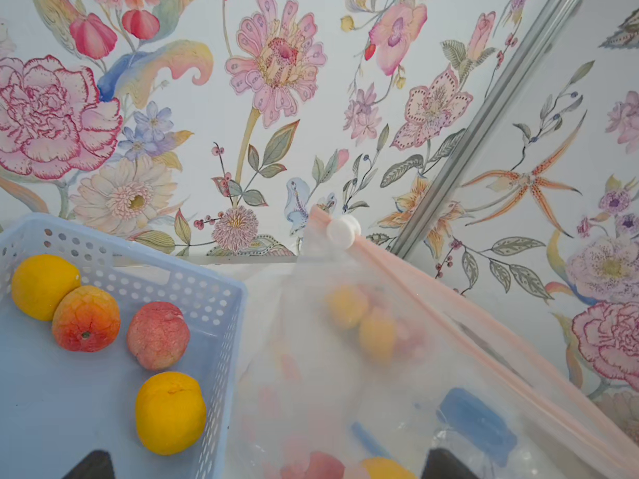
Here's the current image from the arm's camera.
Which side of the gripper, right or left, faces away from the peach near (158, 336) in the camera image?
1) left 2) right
2

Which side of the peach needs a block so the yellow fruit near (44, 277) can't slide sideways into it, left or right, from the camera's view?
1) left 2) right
1

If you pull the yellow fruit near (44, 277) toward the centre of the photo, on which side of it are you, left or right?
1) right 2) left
1

